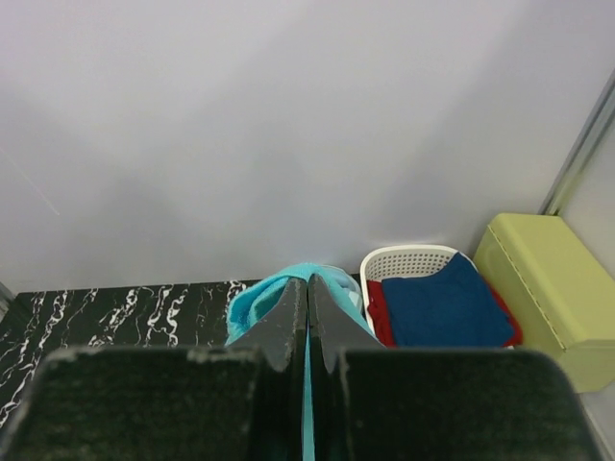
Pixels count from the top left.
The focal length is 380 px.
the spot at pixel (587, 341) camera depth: 532mm
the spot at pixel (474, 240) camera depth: 831mm
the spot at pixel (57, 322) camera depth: 806mm
